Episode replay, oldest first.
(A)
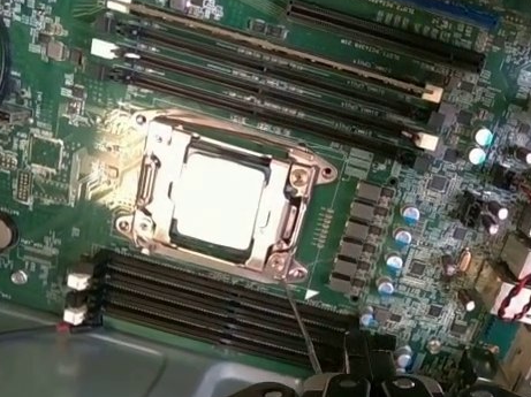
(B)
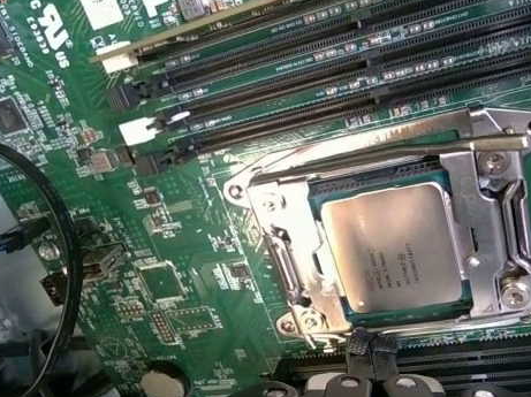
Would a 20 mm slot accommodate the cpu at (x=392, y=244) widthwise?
No
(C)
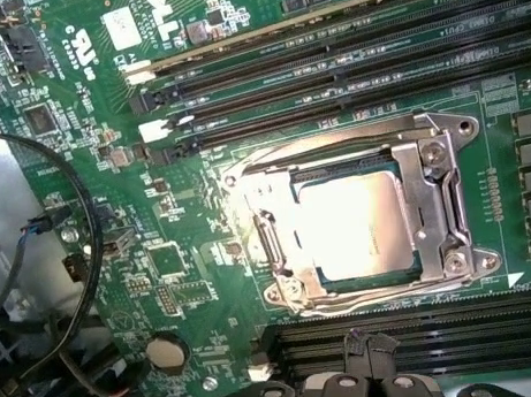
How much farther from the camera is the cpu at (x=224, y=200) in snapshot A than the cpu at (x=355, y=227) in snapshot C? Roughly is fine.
44 mm
